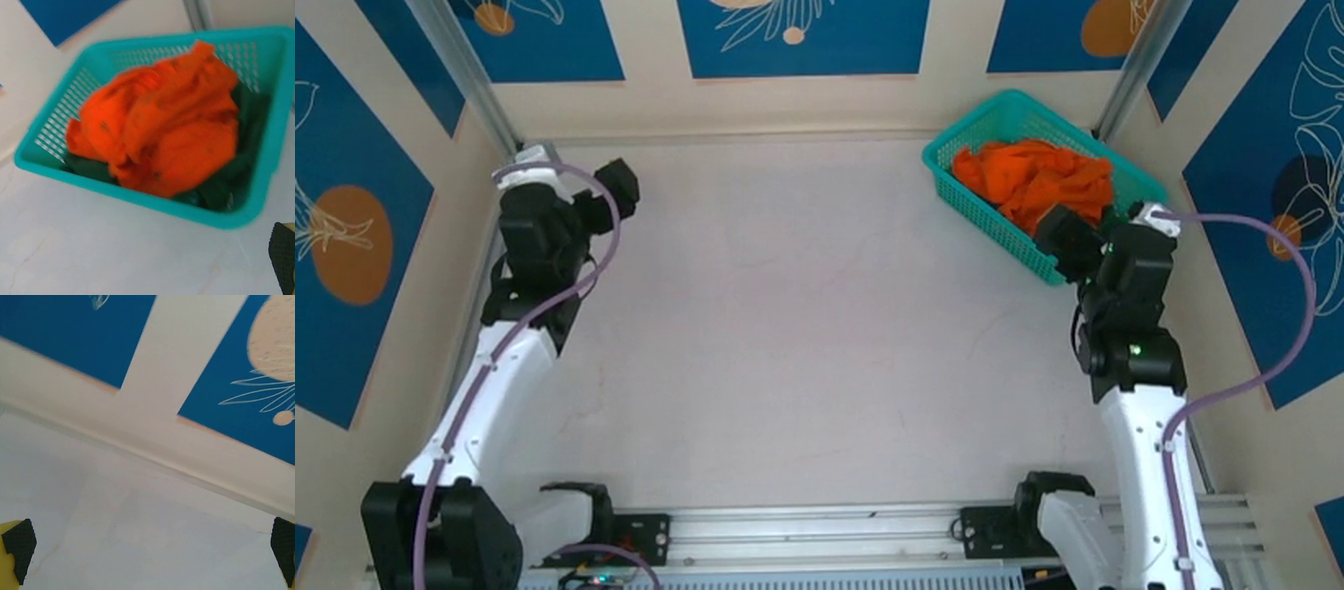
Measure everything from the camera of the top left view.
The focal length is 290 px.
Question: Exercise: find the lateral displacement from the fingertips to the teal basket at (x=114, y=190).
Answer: left by 17 millimeters

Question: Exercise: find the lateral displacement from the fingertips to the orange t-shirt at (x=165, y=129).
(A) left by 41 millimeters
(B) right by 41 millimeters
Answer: (B)

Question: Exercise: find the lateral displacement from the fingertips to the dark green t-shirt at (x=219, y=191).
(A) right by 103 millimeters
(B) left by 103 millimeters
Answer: (A)

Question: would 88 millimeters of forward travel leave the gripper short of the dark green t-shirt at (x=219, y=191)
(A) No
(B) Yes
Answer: (B)

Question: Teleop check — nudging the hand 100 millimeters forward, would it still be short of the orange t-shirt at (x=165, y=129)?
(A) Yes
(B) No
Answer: (A)

